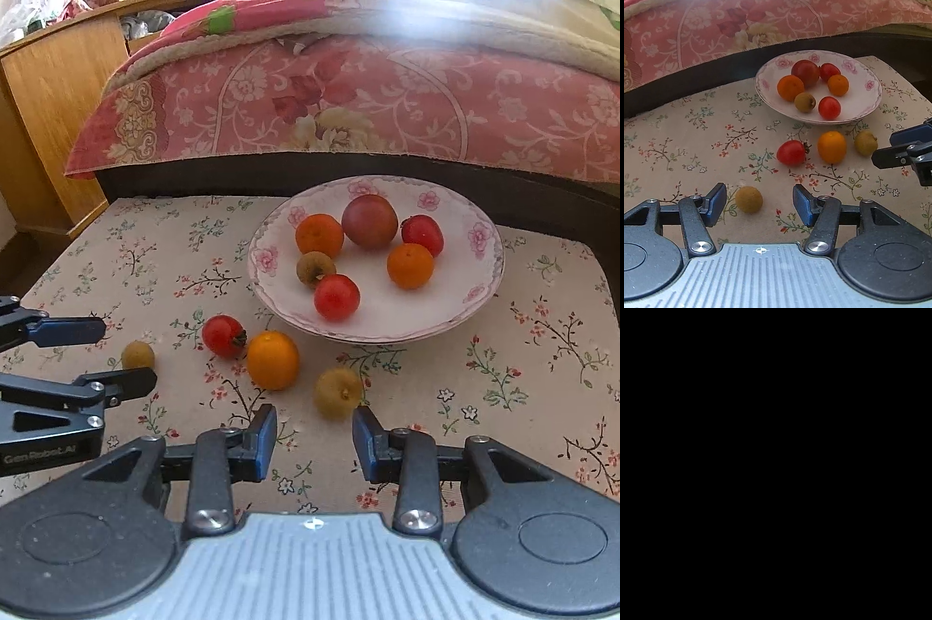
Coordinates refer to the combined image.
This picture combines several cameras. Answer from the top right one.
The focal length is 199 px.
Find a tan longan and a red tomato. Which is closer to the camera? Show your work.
Tan longan: at (748, 198), depth ~ 17.4 cm
Red tomato: at (791, 153), depth ~ 20.1 cm
Compare the depths: 17.4 < 20.1
Closer to the camera: tan longan
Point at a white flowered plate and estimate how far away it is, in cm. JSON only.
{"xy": [817, 121], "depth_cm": 20.9}
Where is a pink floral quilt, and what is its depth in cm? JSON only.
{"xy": [714, 32], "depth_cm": 27.2}
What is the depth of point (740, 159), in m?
0.23
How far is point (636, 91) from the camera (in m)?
0.29
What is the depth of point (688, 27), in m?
0.26
